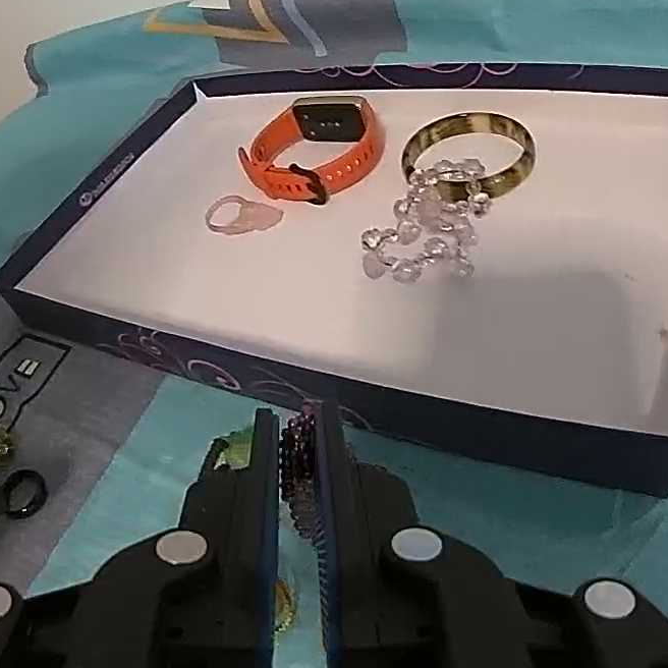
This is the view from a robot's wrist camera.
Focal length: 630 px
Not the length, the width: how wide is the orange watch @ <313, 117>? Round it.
7 centimetres.
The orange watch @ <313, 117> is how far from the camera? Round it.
32 centimetres.
